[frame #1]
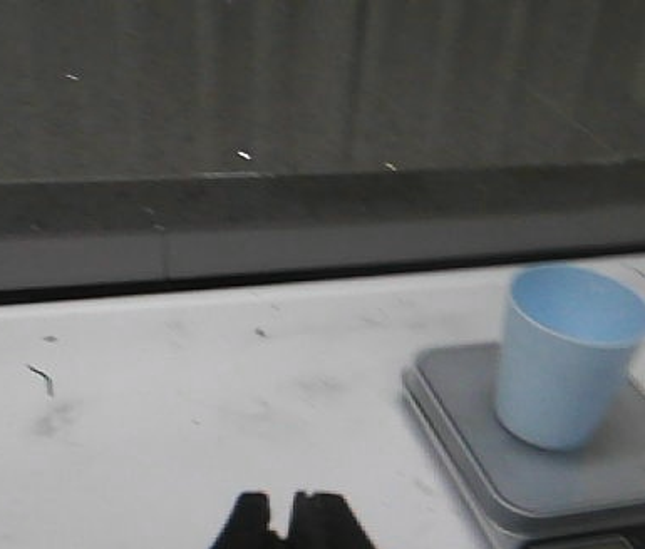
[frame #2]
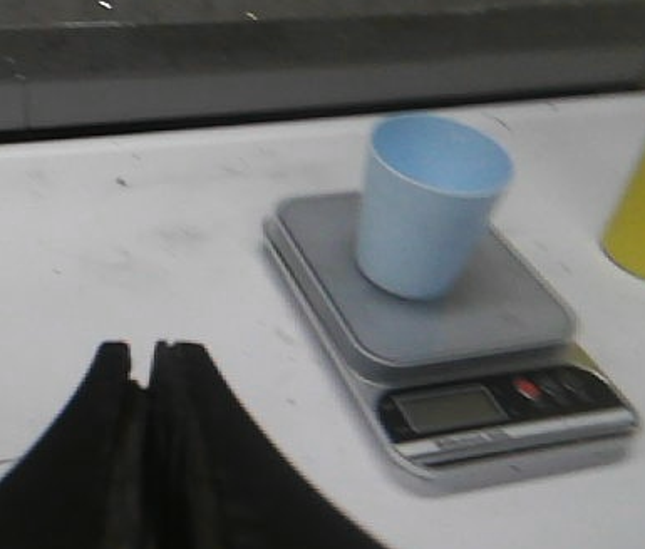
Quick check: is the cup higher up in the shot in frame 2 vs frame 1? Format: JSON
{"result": "yes"}

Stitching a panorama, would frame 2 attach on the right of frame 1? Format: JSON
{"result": "yes"}

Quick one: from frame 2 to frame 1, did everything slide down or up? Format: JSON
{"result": "down"}

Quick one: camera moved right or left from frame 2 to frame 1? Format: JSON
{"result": "left"}

